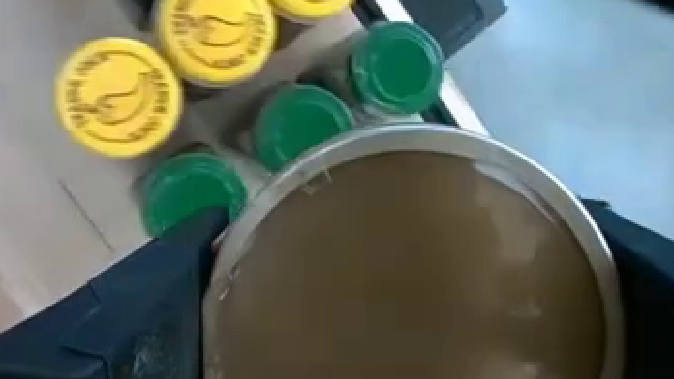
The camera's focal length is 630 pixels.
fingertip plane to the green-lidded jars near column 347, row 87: 185 mm.
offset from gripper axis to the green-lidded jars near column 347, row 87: Left 9 mm, down 30 mm.
